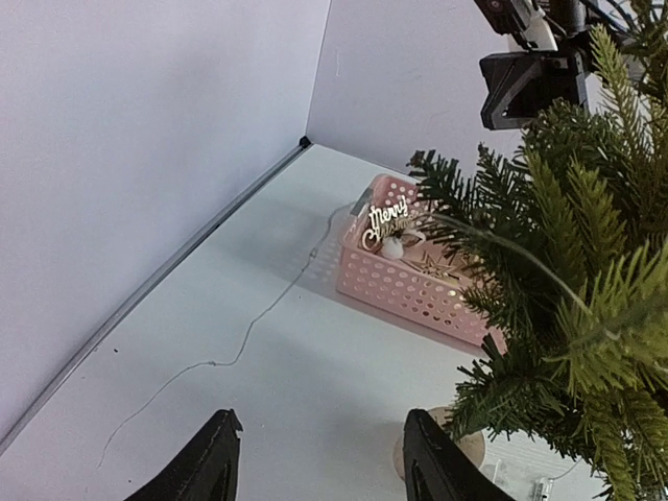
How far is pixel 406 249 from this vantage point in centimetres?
54.3

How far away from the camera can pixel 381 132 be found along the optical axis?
0.771 metres

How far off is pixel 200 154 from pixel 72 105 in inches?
8.96

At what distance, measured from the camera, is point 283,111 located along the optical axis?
656 mm

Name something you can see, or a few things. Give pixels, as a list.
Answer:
- thin wire [247, 333]

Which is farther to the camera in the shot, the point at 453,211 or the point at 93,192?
the point at 93,192

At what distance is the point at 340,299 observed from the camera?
1.461 ft

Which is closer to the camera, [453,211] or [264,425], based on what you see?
[453,211]

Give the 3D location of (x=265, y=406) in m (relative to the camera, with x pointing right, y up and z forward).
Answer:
(-0.057, -0.157, 0.318)

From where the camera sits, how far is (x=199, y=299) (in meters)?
0.404

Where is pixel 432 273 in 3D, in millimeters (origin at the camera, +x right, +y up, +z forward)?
(158, -43, 503)

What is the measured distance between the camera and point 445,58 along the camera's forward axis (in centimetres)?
63.0

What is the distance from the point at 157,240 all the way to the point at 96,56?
247 millimetres

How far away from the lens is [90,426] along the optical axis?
255 millimetres

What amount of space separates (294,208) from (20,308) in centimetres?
43.2

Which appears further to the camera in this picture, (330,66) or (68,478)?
(330,66)

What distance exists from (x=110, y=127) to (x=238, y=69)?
0.751 ft

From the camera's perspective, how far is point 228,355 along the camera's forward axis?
0.354 meters
